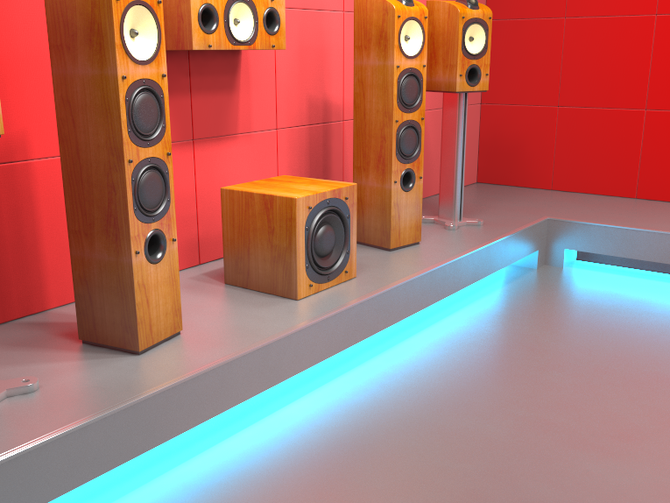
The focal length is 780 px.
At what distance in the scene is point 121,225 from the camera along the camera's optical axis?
2102 millimetres

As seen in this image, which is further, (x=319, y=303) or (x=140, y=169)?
(x=319, y=303)

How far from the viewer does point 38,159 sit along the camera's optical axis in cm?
247

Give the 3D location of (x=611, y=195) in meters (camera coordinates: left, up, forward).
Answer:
(-1.62, 0.32, 4.60)

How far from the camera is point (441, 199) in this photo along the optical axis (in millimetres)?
3880

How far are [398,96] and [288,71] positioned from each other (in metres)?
0.53

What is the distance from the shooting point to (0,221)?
239 cm

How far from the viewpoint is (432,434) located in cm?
226

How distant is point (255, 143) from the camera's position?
3.30 meters

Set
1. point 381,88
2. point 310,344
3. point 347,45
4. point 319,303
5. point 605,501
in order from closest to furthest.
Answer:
point 605,501, point 310,344, point 319,303, point 381,88, point 347,45

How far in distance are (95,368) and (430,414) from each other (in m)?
1.01

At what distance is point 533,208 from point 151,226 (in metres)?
2.61

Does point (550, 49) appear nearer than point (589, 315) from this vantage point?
No

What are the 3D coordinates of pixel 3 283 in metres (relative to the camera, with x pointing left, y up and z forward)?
(1.04, -0.10, 2.43)

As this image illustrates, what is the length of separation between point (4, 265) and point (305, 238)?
3.18 ft

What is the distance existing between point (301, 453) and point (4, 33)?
1516mm

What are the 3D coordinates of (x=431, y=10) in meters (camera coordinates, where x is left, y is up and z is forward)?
(-0.45, 1.11, 3.66)

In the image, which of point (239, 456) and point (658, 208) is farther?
point (658, 208)

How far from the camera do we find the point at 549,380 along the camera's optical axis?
104 inches

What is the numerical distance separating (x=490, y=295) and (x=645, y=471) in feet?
5.09

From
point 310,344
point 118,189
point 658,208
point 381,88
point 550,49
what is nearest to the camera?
point 118,189

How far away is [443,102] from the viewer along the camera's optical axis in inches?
149

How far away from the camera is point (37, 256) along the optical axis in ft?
8.25
